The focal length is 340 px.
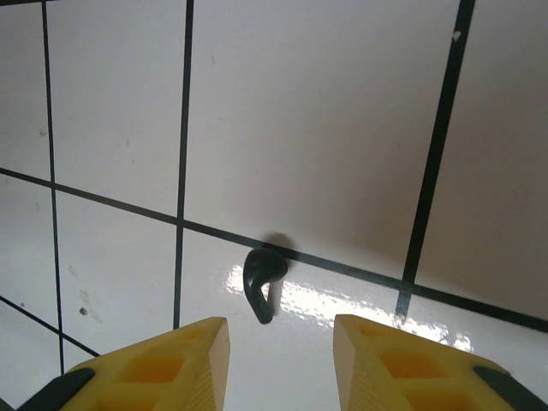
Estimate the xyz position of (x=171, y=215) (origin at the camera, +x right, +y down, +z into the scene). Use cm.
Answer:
(-4.8, 0.3, 15.8)

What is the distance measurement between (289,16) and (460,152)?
0.238 feet

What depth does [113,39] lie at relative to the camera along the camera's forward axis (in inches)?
6.17

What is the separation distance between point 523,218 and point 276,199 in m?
0.079

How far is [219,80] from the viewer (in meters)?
0.134

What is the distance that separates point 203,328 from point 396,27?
10.2cm

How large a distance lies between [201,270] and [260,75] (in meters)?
0.087

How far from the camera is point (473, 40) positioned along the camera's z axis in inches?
3.68

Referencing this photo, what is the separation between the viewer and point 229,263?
0.480ft

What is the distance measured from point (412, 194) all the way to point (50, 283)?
22.6 centimetres

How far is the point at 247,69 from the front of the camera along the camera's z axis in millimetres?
127

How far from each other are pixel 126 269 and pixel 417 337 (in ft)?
0.500

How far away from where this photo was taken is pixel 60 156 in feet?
0.625

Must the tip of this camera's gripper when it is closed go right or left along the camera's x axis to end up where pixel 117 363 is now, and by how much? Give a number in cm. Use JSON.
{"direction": "left", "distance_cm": 3.3}

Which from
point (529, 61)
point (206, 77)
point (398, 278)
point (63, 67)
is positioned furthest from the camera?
point (63, 67)

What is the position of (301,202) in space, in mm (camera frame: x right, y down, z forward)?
(10, -2, 126)

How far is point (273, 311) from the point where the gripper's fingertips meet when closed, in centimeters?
4.7

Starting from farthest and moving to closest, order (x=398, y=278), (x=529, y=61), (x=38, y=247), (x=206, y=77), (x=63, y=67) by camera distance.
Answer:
1. (x=38, y=247)
2. (x=63, y=67)
3. (x=206, y=77)
4. (x=398, y=278)
5. (x=529, y=61)

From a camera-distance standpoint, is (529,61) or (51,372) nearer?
(529,61)

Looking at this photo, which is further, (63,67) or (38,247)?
(38,247)

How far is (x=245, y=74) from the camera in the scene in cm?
12.8

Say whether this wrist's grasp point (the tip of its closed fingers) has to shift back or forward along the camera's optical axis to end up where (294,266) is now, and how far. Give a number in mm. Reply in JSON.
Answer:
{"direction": "forward", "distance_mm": 39}

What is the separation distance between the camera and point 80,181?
186 mm

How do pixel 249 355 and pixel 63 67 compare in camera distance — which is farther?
pixel 63 67

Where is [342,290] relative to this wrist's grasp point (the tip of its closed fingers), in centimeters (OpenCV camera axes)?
(2.3, -0.5, 3.1)

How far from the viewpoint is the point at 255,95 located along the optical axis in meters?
0.127

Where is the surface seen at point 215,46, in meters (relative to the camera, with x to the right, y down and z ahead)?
(-0.023, -0.064, 0.132)
